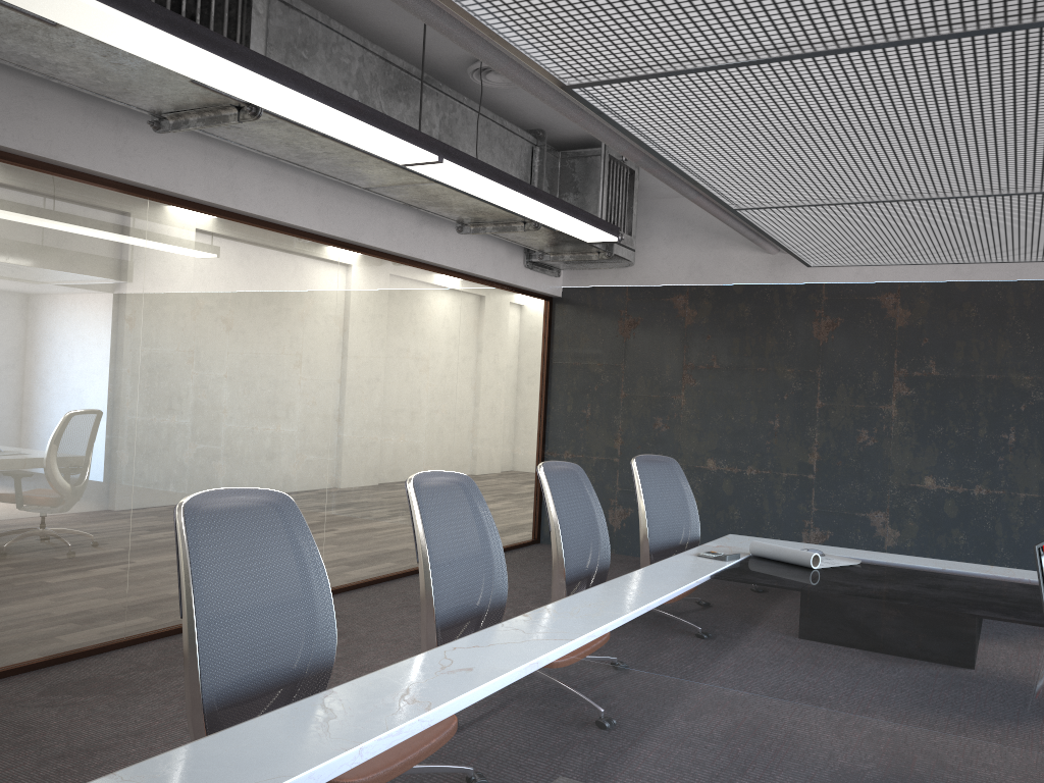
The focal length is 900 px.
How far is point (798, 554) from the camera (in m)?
4.220
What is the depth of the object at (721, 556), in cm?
417.4
